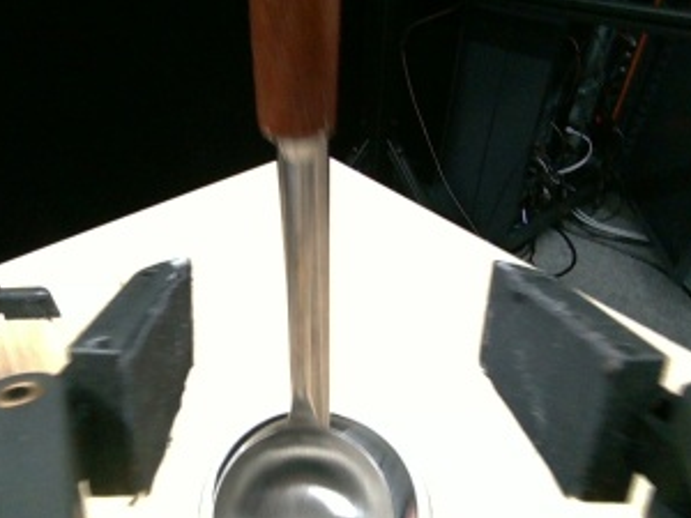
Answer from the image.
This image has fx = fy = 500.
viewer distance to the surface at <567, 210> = 165.3 cm.
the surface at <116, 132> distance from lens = 103.1 cm.
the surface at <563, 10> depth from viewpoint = 98.5 cm.
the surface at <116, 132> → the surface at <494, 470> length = 99.5 cm.
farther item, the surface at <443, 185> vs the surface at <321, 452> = The surface at <443, 185>.
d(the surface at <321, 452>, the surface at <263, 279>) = 19.7 cm.
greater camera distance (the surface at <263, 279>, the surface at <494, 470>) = The surface at <263, 279>.
